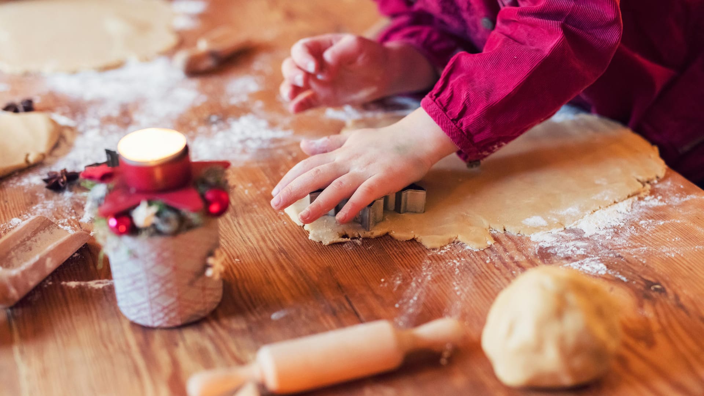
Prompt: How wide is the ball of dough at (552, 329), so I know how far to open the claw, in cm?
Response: I'd estimate 7.2 centimeters.

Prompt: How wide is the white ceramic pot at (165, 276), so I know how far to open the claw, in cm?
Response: I'd estimate 5.9 centimeters.

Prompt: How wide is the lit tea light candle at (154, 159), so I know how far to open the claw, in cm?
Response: I'd estimate 3.9 centimeters.

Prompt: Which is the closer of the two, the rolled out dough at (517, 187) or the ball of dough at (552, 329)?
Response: Going with the ball of dough.

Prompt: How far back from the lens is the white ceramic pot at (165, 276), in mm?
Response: I'd say 418 millimeters.

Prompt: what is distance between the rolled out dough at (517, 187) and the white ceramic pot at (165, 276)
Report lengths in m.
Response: About 0.284 meters, straight-line.

